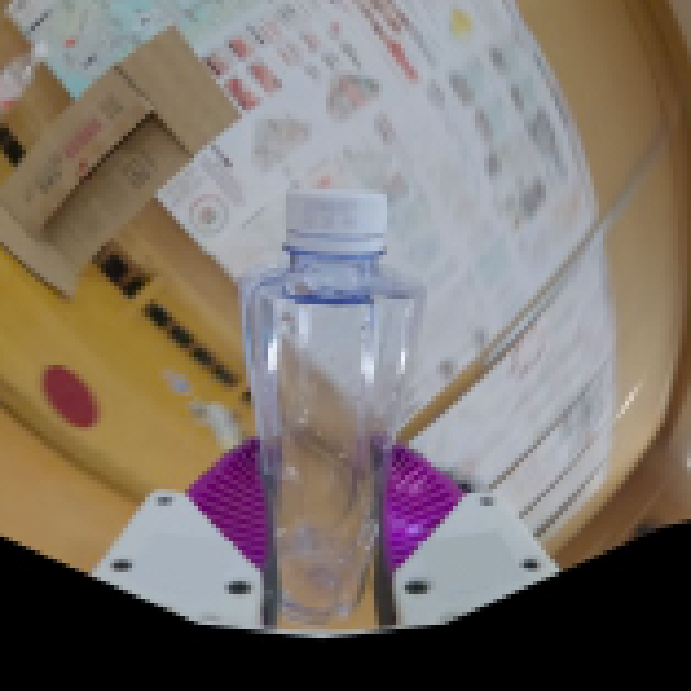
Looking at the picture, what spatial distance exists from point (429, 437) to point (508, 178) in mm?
914

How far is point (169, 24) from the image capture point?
513mm

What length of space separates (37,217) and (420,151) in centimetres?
85.0

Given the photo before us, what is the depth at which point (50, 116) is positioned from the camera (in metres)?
0.507

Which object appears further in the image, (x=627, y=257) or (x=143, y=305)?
(x=627, y=257)

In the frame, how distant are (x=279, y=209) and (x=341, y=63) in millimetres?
368

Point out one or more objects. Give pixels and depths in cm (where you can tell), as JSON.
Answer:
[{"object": "wooden table", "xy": [94, 349], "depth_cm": 49.4}, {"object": "brown cardboard box", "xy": [103, 151], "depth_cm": 43.9}, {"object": "clear plastic water bottle", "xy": [323, 363]}]

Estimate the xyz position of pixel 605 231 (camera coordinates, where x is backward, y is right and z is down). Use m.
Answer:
(-1.313, 1.124, -0.436)

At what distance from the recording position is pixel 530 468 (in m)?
1.971

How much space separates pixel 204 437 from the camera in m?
0.639

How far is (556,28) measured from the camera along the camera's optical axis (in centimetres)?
81.0

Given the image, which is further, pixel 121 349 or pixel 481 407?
pixel 481 407

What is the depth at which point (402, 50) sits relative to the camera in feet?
2.349

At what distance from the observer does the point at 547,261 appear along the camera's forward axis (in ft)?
3.997

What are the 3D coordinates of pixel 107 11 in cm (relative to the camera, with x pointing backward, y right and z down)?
(-43.6, -49.3, -67.4)

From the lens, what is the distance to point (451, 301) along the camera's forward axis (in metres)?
1.096

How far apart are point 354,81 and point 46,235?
72.3 cm

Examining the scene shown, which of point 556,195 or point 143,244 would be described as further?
point 556,195
